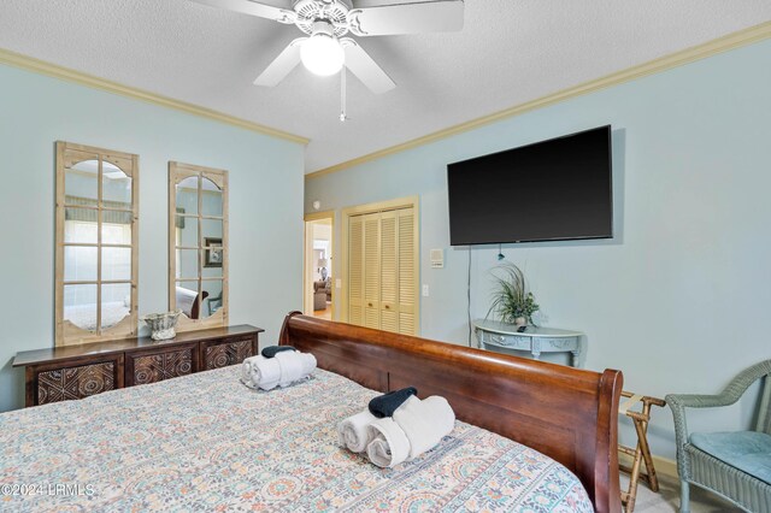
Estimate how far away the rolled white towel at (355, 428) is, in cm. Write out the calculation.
Opposite edges: (359, 411), (359, 453)
Real span ~ 14.5 cm
Span in pixels = 453 - 411 = 42 px
Focal length ~ 370 px
Depth = focal length * real span / span in pixels = 370 * 14.5 / 42 = 127.7 cm
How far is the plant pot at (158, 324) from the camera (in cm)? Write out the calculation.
Opposite edges: (141, 319), (178, 319)
Real span ~ 28.0 cm
Span in pixels = 178 - 141 = 37 px
Depth = focal length * real span / span in pixels = 370 * 28.0 / 37 = 280.0 cm
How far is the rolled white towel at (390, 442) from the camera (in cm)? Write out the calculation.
Opposite edges: (388, 417), (388, 467)
Real span ~ 16.2 cm
Span in pixels = 467 - 417 = 50 px
Depth = focal length * real span / span in pixels = 370 * 16.2 / 50 = 119.9 cm
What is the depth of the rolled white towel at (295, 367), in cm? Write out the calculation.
Opposite edges: (277, 361), (316, 361)
Real span ~ 21.2 cm
Span in pixels = 316 - 277 = 39 px
Depth = focal length * real span / span in pixels = 370 * 21.2 / 39 = 201.1 cm
